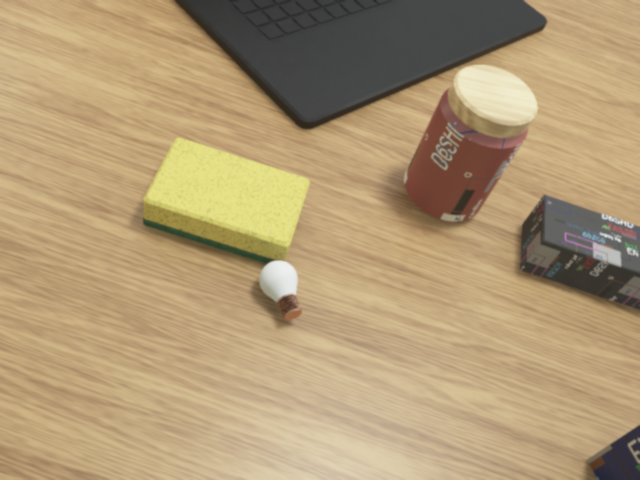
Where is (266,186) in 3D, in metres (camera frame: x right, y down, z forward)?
(-0.036, -0.036, 0.448)

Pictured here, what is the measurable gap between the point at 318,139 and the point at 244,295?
0.159m

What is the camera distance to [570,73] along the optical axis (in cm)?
66.4

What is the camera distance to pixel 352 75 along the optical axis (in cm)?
56.5

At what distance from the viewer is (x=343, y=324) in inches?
16.85

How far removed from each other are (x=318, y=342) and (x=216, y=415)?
78 mm

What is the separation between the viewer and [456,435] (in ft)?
1.309

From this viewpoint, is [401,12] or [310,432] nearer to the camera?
[310,432]

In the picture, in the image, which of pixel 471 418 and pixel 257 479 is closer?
pixel 257 479

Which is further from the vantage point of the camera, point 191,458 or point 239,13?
point 239,13

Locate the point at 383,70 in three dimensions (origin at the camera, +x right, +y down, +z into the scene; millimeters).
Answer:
(54, -145, 579)

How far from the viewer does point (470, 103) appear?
0.427 metres

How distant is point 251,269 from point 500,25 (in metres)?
0.394

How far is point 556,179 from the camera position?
1.842 ft

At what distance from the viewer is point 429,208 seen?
49.2cm

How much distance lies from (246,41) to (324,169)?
139 millimetres

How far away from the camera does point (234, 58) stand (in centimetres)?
55.5
